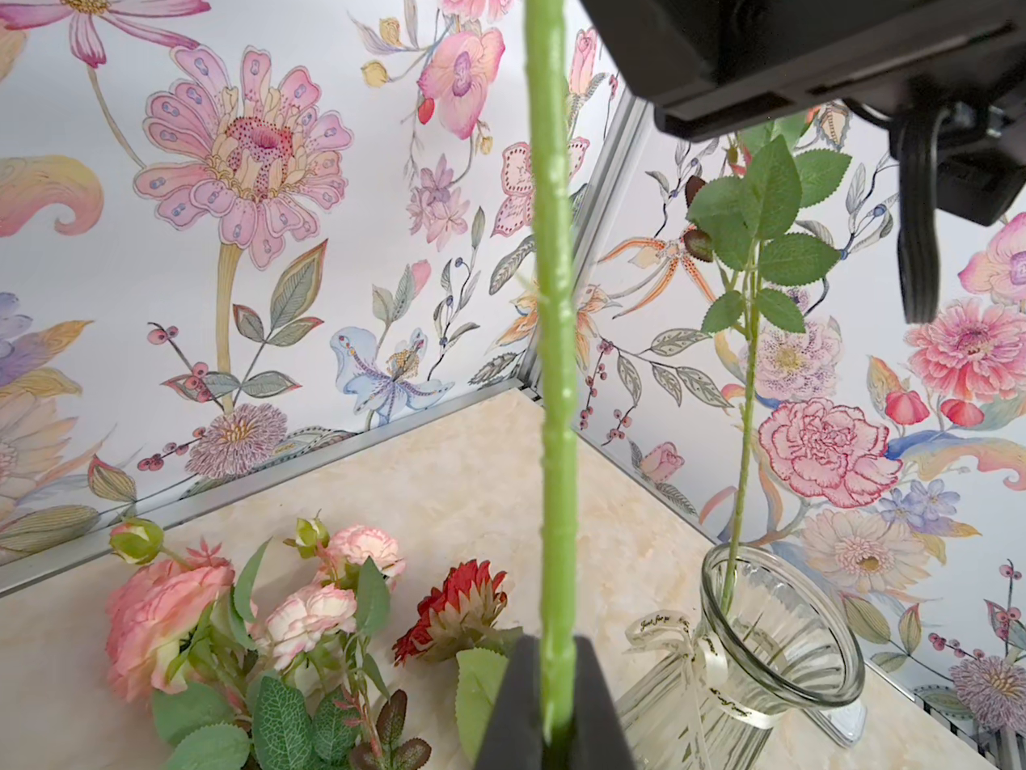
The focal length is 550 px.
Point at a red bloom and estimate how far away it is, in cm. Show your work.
Location: (458, 614)
Edge pixels: (421, 601), (485, 638)
Size in pixels = √((485 - 421)² + (638 - 601)²) = 74 px
Actual size ≈ 5.5 cm
Depth = focal length · actual size / size in pixels = 550 · 5.5 / 74 = 40.9 cm
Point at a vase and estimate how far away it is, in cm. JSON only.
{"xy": [684, 715], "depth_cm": 32.1}
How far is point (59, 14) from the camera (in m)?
0.28
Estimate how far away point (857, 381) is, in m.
0.66
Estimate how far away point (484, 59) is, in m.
0.51
